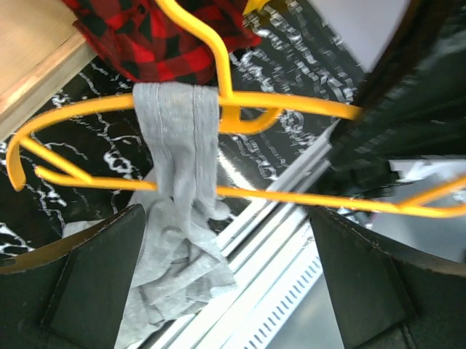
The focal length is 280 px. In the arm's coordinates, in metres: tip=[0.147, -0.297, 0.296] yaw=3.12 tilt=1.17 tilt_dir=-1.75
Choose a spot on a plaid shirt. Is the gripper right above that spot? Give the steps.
Plaid shirt: pixel (129, 33)
Going straight down, the gripper lands at: (167, 238)
Gap right in the image ≈ -0.076 m
Gap up in the image ≈ 0.295 m
Image right, in the arm's axes = (cos(yaw), sin(yaw)) = (cos(3.12), sin(3.12)) = (-1.000, 0.022)
Image up, in the arm's axes = (-sin(yaw), cos(yaw)) = (-0.022, -1.000)
Move = gap right × image right + gap up × image up = -0.076 × (-1.000, 0.022) + 0.295 × (-0.022, -1.000) = (0.070, -0.297) m
Goal = tip + move = (0.147, -0.297) + (0.070, -0.297) = (0.217, -0.594) m
Length of the move = √(0.070² + (-0.297)²) = 0.305 m
Lined up (within 0.02 m)? 0.305 ≥ 0.02, so no
